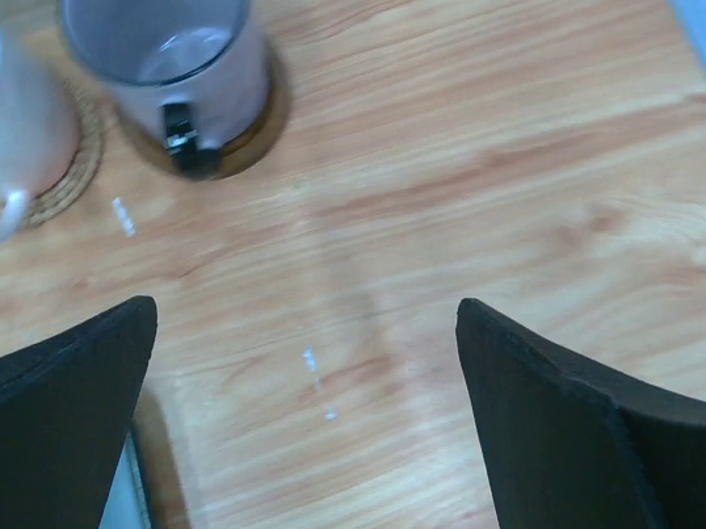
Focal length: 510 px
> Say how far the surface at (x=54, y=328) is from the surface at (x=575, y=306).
Approximately 30.5 centimetres.
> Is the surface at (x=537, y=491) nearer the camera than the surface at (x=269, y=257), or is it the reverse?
The surface at (x=537, y=491).
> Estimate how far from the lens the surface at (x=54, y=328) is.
Approximately 29.1 centimetres.
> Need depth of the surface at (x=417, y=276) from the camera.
Approximately 30.3 centimetres.
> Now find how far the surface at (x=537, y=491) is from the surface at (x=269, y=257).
Approximately 22.5 centimetres.
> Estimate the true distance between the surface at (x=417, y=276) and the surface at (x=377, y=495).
Approximately 12.3 centimetres.
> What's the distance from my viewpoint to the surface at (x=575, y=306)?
Approximately 30.2 centimetres.
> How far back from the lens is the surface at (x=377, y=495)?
Approximately 28.1 centimetres.
